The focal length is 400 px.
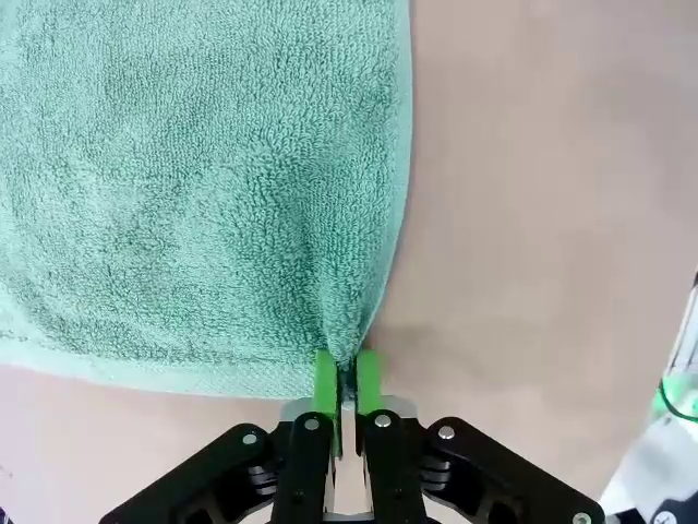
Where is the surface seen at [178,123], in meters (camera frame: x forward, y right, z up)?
(0.129, -0.062, 0.053)

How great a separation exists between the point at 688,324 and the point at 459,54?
0.39 meters

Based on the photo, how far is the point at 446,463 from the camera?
0.09 meters

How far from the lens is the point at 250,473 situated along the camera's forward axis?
3.57 inches

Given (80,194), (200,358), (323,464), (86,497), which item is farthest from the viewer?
(86,497)

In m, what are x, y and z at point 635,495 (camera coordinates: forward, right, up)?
(0.319, 0.337, -0.265)

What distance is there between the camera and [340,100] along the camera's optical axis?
0.12 meters

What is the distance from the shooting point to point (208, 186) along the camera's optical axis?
136 mm

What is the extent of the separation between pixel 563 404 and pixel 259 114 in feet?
0.62

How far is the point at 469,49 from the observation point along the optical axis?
119 mm

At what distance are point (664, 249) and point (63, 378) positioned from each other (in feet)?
1.05

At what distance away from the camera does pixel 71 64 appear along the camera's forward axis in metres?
0.12

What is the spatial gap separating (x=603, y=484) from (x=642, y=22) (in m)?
0.26

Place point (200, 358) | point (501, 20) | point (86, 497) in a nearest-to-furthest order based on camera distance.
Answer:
point (501, 20) → point (200, 358) → point (86, 497)

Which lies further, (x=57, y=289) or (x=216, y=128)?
(x=57, y=289)

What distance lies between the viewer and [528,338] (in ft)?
0.52

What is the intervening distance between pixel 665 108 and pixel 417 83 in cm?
11.1

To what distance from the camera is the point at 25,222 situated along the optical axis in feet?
0.47

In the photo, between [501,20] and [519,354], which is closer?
[501,20]

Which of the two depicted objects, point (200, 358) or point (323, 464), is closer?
point (323, 464)

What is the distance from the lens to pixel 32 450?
214 millimetres

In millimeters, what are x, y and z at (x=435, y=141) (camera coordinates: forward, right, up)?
(132, 31, 45)

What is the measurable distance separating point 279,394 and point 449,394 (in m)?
0.08
